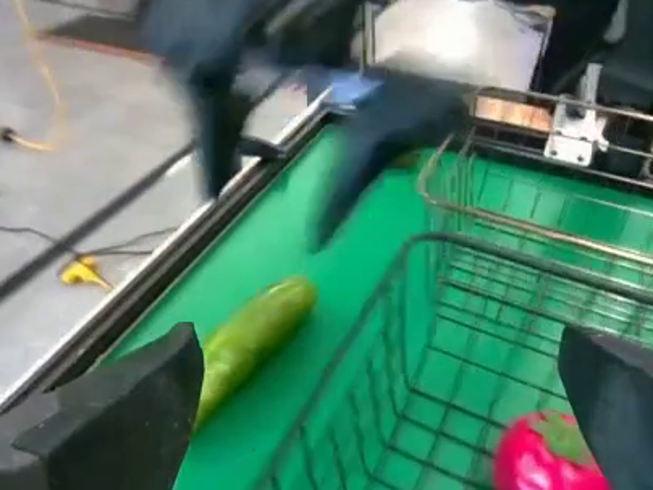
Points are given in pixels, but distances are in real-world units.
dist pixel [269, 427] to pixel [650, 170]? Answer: About 51.1 cm
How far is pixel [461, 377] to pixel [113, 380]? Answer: About 36.3 cm
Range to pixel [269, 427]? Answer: About 37.2 cm
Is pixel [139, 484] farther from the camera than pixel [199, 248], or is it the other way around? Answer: Pixel [199, 248]
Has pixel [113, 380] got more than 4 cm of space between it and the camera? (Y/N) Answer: Y
